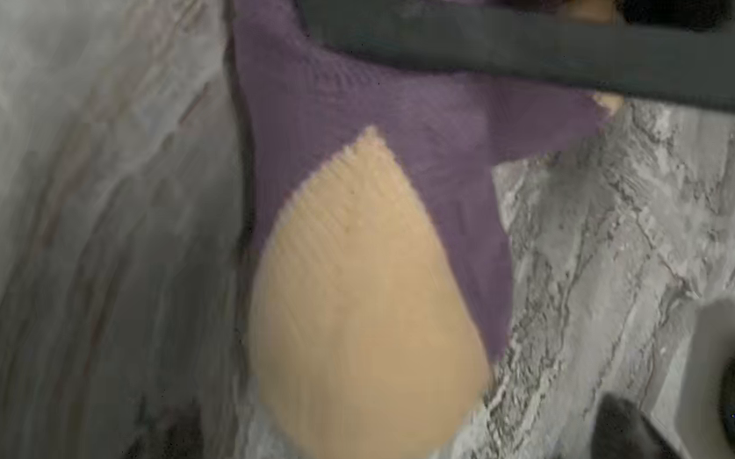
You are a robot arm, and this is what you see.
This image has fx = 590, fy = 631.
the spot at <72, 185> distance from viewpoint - 104 mm
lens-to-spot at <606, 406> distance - 99 mm
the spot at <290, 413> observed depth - 107 mm
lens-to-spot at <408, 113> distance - 95 mm
